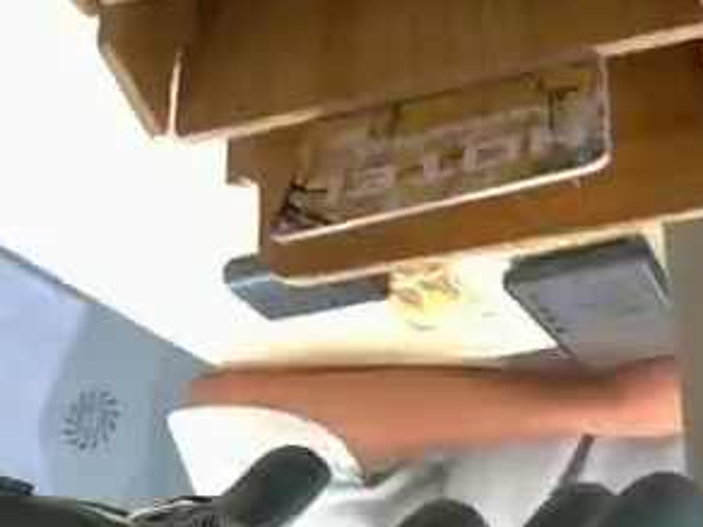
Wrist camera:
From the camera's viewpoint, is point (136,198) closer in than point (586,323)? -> Yes.
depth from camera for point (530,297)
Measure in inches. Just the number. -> 21.1
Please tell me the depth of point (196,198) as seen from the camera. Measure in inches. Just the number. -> 18.5
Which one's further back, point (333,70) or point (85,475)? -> point (85,475)
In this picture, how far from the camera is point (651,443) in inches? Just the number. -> 25.7
